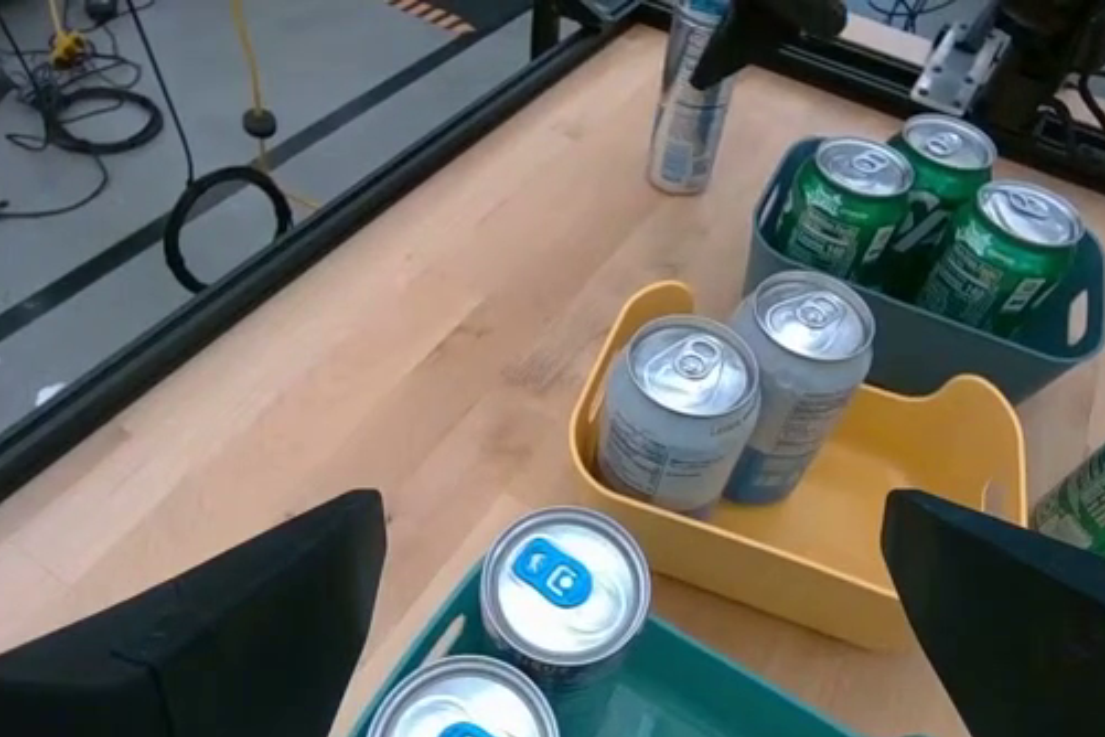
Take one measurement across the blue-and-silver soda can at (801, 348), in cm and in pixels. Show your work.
Actual span ≈ 10.6 cm
Edges: (798, 479), (804, 271)
Span in pixels = √((804 − 798)² + (479 − 271)²) = 208 px
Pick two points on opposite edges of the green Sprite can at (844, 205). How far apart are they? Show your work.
Actual span ≈ 5.9 cm
Edges: (794, 180), (891, 228)
Span in pixels = √((891 − 794)² + (228 − 180)²) = 108 px
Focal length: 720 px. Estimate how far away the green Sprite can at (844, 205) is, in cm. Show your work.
Depth = focal length × actual span ÷ span in pixels = 720 × 5.9 ÷ 108 = 39.3 cm
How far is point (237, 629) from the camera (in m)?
0.071
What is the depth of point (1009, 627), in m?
0.080
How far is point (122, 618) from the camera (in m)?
0.066
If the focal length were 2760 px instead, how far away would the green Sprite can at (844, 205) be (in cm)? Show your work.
Depth = focal length × actual span ÷ span in pixels = 2760 × 5.9 ÷ 108 = 150.8 cm
